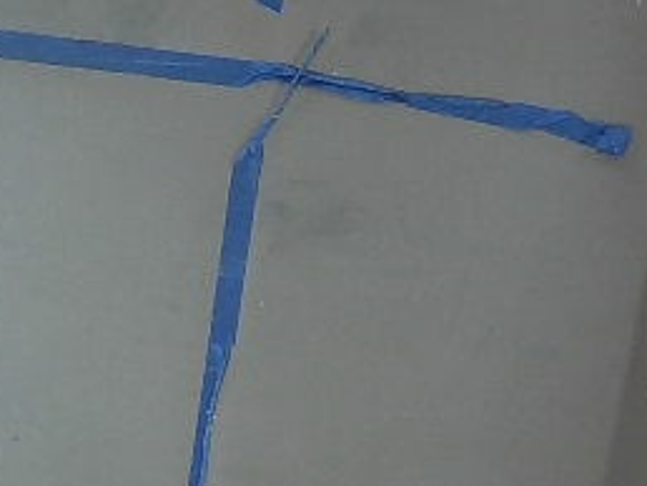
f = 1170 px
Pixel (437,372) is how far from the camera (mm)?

440 mm or so.

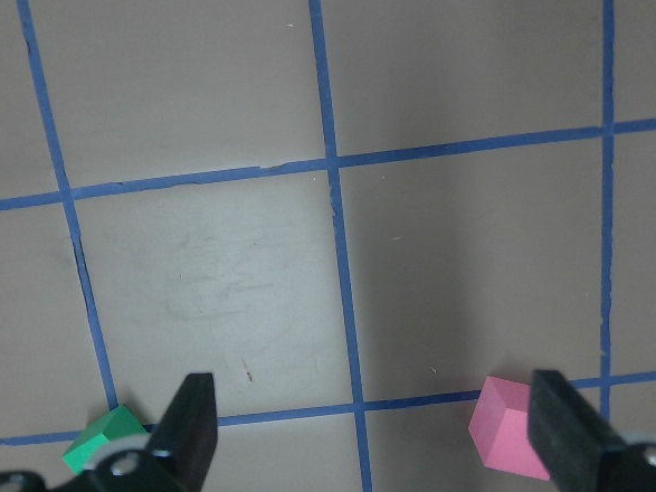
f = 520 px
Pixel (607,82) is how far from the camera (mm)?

437 mm or so.

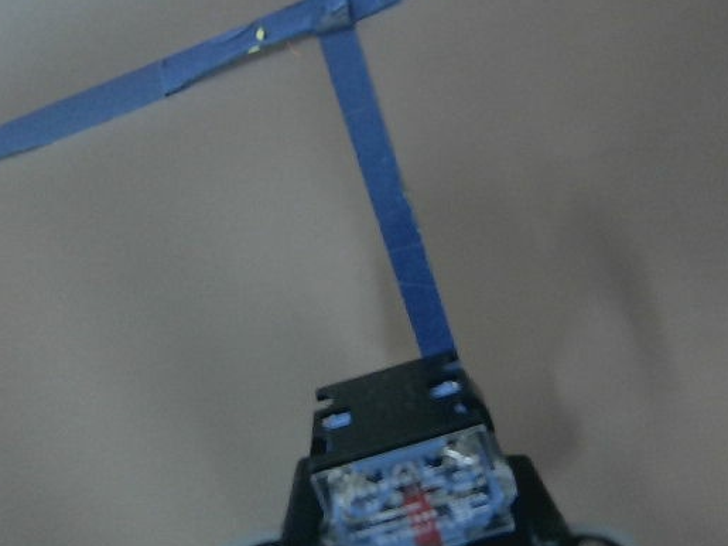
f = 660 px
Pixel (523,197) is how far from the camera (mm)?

167 mm or so.

